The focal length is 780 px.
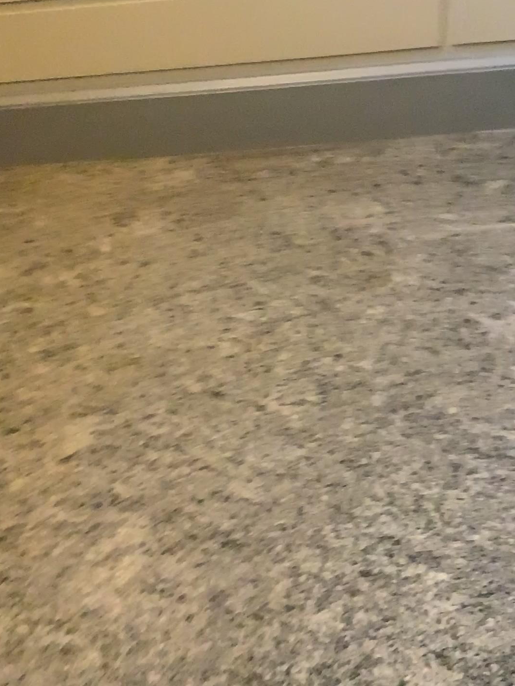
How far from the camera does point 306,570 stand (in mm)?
1602

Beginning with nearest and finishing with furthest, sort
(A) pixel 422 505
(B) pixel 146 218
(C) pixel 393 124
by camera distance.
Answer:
1. (A) pixel 422 505
2. (B) pixel 146 218
3. (C) pixel 393 124

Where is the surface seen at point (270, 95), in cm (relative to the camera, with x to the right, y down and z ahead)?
(5, -100, 313)

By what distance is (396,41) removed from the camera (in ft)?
9.84

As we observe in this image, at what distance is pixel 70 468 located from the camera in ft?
6.28

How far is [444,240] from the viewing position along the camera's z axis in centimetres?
254

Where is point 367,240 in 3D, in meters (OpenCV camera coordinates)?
(0.37, -0.34, 2.59)

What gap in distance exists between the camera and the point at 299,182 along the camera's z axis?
298 cm

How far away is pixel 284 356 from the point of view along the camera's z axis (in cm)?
215

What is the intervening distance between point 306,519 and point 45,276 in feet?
4.54

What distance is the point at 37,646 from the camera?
5.06 ft

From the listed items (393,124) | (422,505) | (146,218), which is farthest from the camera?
(393,124)

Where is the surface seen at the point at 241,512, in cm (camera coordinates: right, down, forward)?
(-4, 38, 174)

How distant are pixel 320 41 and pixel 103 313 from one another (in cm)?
144

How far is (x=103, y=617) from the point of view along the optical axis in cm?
157

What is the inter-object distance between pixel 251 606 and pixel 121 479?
0.48 metres

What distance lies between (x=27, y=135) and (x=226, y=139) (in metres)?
0.84

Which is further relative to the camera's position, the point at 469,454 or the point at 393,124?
the point at 393,124

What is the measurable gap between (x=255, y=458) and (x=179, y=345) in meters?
0.51

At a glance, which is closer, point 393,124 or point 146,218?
point 146,218

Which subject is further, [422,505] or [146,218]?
[146,218]

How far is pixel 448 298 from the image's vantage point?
228cm

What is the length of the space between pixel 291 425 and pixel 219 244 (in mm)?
945
